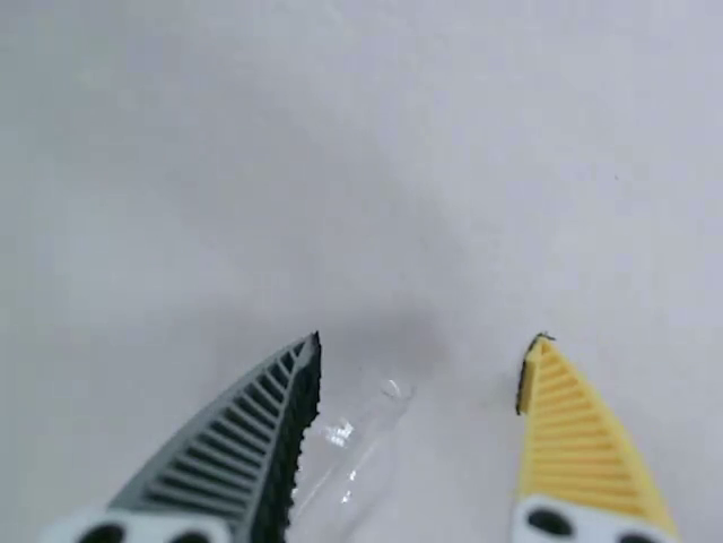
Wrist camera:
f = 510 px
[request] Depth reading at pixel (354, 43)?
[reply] 133 mm
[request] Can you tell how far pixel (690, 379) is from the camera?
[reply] 147 mm
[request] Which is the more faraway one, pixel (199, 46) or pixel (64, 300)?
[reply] Pixel (64, 300)
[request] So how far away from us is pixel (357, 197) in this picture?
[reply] 145 mm
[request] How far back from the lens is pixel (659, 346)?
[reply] 146 mm
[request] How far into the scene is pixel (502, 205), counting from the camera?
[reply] 140 mm
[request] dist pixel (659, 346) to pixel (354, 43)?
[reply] 119 mm
